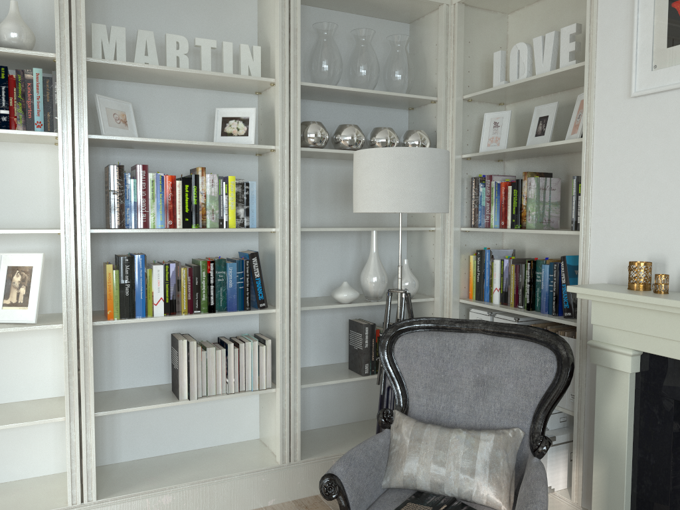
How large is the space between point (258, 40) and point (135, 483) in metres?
2.32

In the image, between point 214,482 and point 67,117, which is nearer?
point 67,117

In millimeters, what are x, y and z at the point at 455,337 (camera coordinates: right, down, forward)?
(480, 342, 2438)

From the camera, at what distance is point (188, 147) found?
2874mm

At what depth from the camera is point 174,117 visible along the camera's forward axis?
3.01 m

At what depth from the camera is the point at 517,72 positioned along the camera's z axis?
3015mm

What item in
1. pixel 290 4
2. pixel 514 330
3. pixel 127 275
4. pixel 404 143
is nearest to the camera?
pixel 514 330

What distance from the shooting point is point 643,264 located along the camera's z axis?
215 cm

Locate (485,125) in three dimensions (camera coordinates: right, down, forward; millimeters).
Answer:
(803, -711, 3243)

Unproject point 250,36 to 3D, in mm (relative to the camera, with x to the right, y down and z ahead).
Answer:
(-483, -1175, 3162)

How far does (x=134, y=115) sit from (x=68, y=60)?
51cm

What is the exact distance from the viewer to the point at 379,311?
3631 millimetres

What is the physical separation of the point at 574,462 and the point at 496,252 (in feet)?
3.75

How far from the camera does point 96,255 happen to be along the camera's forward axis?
2886 mm

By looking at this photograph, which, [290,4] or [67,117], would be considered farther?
[290,4]

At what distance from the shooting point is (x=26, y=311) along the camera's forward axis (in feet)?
8.35

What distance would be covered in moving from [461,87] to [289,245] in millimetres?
1326

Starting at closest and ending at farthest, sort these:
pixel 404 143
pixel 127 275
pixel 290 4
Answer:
pixel 127 275, pixel 290 4, pixel 404 143

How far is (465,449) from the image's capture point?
2.14 m

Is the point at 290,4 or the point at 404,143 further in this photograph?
the point at 404,143

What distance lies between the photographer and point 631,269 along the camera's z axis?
2179mm

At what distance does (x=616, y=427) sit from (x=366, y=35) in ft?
7.61

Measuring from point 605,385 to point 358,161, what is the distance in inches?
52.5
